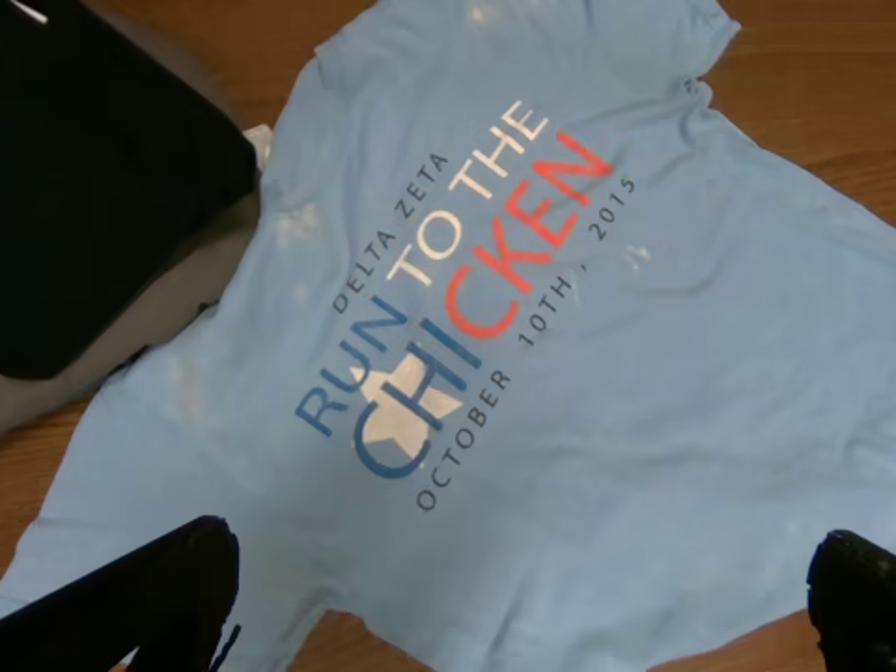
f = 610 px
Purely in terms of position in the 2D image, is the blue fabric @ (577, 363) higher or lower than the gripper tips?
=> higher
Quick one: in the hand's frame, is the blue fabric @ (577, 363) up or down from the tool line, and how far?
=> down 15.6 centimeters
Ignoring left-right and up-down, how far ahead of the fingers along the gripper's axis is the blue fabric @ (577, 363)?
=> 34.9 centimeters
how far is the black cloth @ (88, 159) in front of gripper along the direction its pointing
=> 28.0 centimeters
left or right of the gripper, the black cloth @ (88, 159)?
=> left
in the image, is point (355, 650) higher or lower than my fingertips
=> lower
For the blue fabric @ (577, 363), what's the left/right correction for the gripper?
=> right 3.8 centimeters
